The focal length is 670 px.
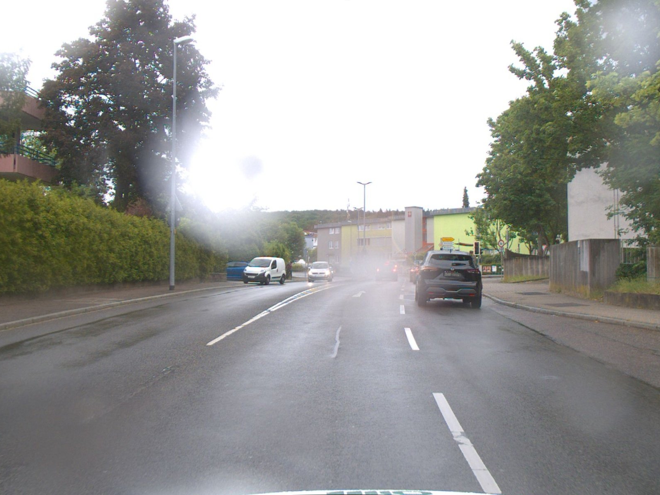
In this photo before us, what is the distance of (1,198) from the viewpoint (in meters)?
18.7

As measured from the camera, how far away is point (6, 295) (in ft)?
63.4

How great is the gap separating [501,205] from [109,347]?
39283 millimetres

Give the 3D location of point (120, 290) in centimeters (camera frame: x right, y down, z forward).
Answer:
(-836, 163, 2678)

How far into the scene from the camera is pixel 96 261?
2452cm

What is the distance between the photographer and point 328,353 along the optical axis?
977 centimetres

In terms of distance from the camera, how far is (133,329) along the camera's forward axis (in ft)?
43.7

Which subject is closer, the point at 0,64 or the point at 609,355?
the point at 609,355

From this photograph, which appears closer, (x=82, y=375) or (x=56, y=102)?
(x=82, y=375)

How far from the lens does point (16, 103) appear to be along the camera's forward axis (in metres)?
13.0

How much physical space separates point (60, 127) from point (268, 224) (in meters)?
40.4

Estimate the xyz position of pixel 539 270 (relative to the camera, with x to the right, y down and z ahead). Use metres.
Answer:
(12.00, 1.26, 37.83)

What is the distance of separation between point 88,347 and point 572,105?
1747 cm

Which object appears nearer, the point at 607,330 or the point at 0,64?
the point at 0,64

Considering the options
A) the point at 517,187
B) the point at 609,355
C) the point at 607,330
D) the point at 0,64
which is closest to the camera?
the point at 609,355

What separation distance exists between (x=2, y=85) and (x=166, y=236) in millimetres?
20231

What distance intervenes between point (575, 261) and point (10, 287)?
17923 millimetres

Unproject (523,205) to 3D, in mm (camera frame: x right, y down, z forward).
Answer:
(13709, -2837, 46867)

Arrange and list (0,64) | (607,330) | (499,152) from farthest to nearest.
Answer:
1. (499,152)
2. (607,330)
3. (0,64)

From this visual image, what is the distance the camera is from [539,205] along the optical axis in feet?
151

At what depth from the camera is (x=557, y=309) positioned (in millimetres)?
16832

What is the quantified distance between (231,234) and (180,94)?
792 inches

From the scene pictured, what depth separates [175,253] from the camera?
33455mm
